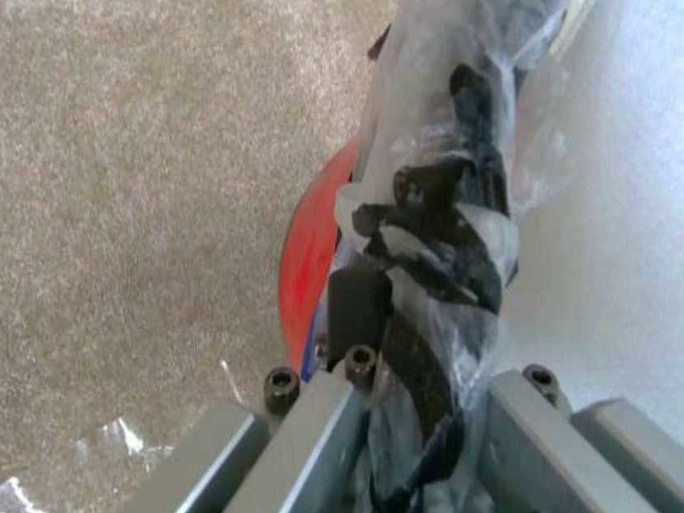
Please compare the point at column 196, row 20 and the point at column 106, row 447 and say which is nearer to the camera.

The point at column 106, row 447 is closer to the camera.

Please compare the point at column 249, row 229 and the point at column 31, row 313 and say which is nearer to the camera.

The point at column 31, row 313 is closer to the camera.

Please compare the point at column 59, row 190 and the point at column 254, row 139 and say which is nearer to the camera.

The point at column 59, row 190 is closer to the camera.

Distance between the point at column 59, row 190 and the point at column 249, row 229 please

roughly 17.0 cm

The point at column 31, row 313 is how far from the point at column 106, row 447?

Looks like 10.4 cm.

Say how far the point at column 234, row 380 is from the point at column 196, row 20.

My estimate is 29.9 cm.

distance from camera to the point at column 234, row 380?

38.3 cm, roughly.

